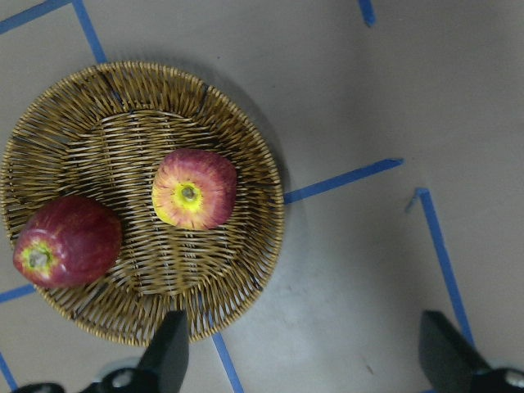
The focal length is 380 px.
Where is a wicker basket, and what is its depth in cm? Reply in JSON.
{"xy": [95, 137], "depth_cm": 34.5}
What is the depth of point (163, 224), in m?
0.358
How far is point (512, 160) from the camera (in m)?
0.340
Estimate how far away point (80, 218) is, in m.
0.302
